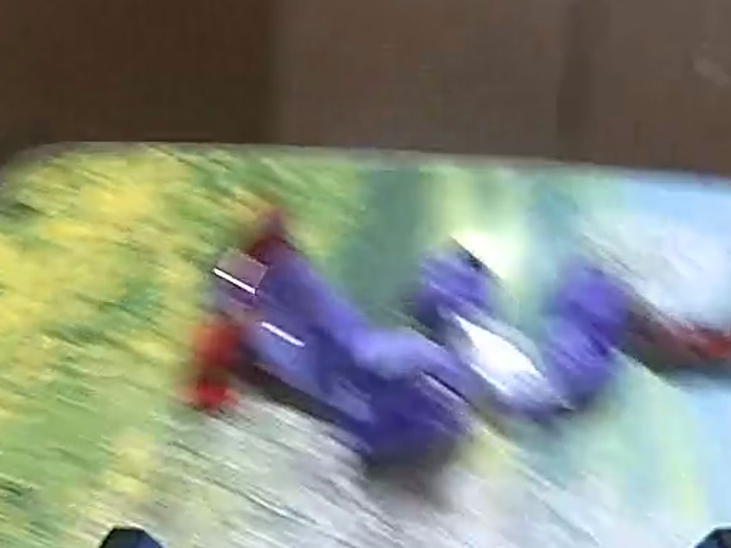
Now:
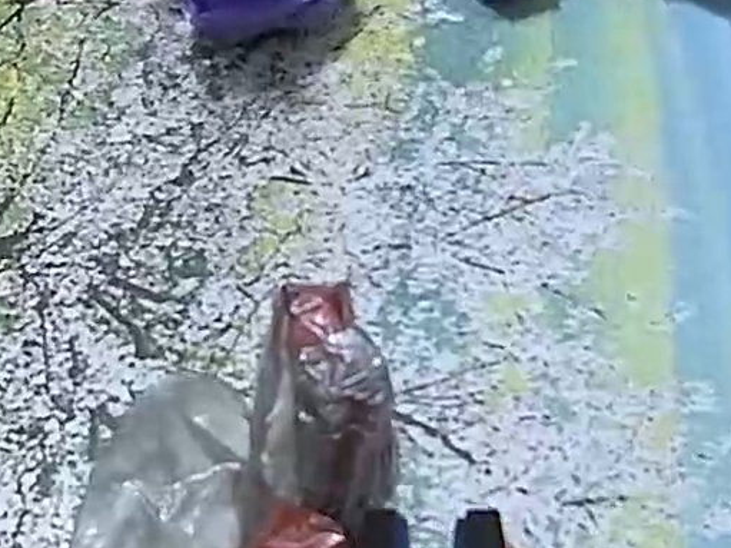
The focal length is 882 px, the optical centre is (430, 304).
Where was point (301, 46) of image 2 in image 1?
[435, 464]
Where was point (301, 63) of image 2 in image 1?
[438, 477]
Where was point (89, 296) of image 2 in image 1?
out of view
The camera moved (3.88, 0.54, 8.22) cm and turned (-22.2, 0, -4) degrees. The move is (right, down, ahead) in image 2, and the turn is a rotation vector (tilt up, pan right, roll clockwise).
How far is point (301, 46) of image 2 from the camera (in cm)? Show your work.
Match in image 1: (435, 464)
Lens distortion: too large to triangulate
Depth ≈ 24.3 cm
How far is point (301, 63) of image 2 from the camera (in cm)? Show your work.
Match in image 1: (438, 477)
Lens distortion: too large to triangulate
Depth ≈ 23.8 cm
